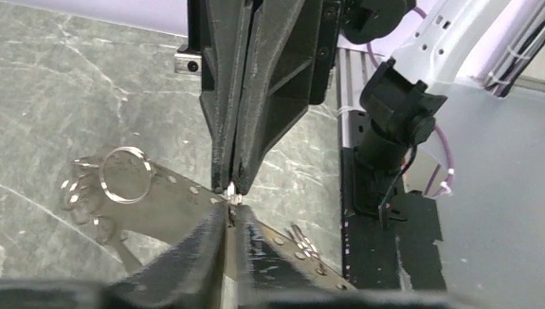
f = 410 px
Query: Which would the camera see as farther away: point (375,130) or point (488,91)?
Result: Point (488,91)
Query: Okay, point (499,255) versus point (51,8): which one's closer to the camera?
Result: Point (499,255)
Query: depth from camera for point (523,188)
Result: 0.607 meters
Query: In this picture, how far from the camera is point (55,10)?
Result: 0.714 meters
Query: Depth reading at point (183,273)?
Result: 0.083 meters
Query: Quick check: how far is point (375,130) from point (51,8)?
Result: 0.657 meters
